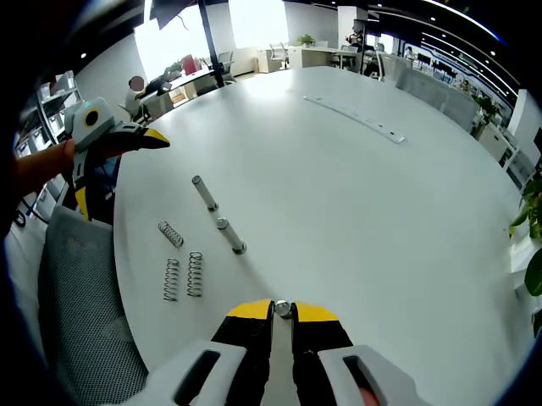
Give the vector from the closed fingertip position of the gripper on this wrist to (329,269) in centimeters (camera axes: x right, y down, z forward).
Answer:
(5.0, -0.5, 5.5)

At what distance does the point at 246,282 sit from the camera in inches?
7.09

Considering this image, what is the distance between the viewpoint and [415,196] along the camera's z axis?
0.729 ft

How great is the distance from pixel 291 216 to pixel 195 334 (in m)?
0.181

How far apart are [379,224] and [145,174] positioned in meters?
0.455

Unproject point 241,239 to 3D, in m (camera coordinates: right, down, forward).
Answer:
(-0.044, 0.028, 0.209)

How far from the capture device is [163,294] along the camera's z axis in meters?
0.173

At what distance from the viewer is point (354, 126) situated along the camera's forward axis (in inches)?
13.20

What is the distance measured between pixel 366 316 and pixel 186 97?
165.51 inches

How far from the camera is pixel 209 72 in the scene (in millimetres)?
622

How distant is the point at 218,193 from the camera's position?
0.254 metres

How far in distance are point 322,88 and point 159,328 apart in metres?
0.737

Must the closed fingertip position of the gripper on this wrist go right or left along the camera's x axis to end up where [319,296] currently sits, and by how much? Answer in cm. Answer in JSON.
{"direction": "right", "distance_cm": 3.7}

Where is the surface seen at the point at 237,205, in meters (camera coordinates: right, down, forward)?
(-0.056, -0.015, 0.238)

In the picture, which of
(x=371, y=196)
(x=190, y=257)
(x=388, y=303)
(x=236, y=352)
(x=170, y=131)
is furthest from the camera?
(x=170, y=131)

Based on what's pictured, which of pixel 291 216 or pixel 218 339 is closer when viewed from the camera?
pixel 218 339

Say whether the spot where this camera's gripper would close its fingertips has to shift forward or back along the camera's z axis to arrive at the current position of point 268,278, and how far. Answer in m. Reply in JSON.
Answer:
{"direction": "forward", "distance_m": 0.056}

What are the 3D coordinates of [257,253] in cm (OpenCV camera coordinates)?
(-2.3, 4.2, 19.8)

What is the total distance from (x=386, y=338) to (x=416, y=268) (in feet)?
0.301

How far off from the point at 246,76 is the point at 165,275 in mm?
4771

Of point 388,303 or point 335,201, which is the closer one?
point 388,303

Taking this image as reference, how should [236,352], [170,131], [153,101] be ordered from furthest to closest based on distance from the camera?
[153,101], [170,131], [236,352]

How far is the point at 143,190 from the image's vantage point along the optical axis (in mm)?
284

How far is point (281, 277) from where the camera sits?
18.1cm

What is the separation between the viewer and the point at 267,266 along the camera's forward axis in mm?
189

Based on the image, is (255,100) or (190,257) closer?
(190,257)

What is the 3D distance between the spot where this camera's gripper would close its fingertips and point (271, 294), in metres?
0.051
